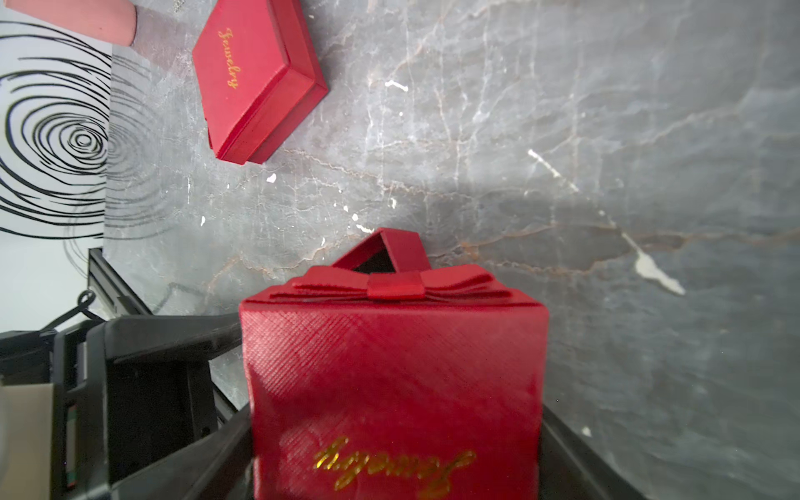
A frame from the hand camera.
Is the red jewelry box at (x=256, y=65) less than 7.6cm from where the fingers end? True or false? false
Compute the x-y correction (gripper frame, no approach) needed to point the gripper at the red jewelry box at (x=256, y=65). 7.8cm left / 10.4cm up
